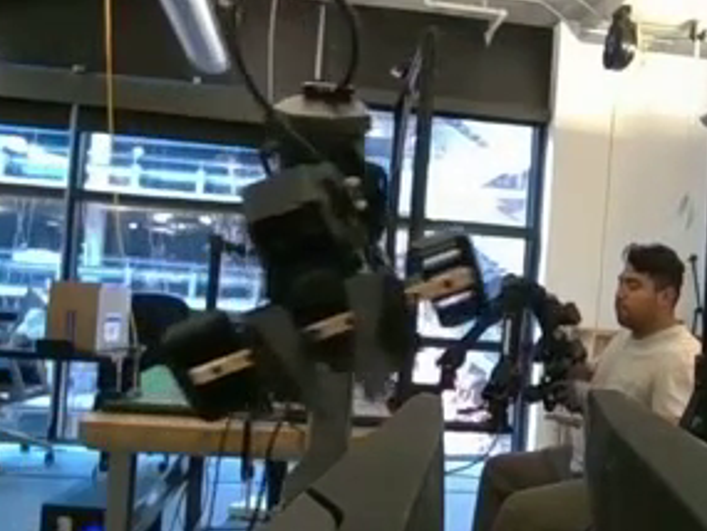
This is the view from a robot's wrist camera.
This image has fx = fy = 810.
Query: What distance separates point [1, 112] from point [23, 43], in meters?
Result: 0.407 meters.
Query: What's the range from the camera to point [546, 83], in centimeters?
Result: 484.6 centimeters.
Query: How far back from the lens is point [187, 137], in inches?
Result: 183.4 inches.
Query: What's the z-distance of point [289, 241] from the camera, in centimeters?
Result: 46.3 centimeters.
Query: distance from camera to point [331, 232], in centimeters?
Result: 46.4 centimeters.
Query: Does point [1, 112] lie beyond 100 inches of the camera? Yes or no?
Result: Yes.
